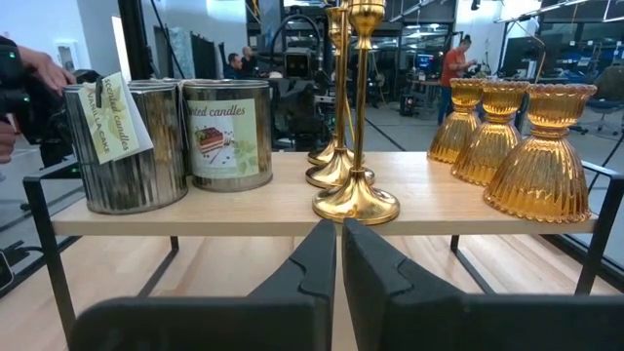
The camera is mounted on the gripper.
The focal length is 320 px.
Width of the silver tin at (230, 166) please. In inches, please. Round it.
roughly 3 in
